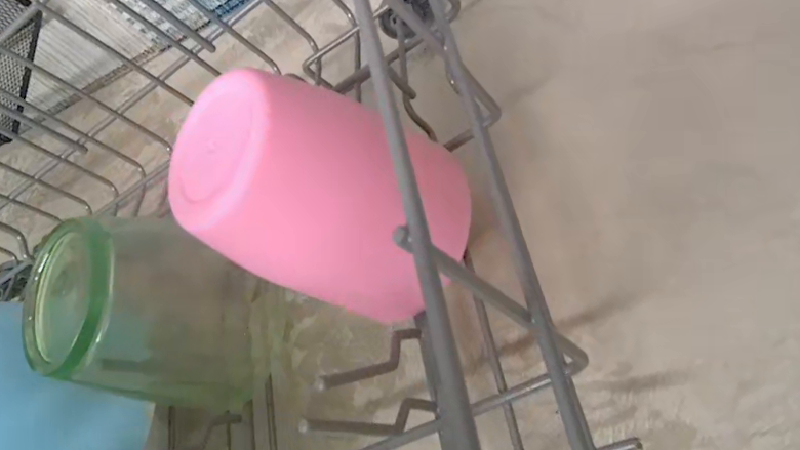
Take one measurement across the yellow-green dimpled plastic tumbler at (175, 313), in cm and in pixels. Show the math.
Real size ≈ 11.6 cm
Edge pixels: (29, 280), (286, 339)
Size in the image = √((286 - 29)² + (339 - 280)²) = 264 px
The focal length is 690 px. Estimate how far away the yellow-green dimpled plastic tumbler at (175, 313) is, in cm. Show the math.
Depth = focal length × real size / size in the image = 690 × 11.6 / 264 = 30.3 cm
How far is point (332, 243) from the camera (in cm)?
24.4
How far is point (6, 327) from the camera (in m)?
0.32
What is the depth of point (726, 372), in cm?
25.5
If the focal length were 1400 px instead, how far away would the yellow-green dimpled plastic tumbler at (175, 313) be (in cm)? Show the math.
Depth = focal length × real size / size in the image = 1400 × 11.6 / 264 = 61.5 cm
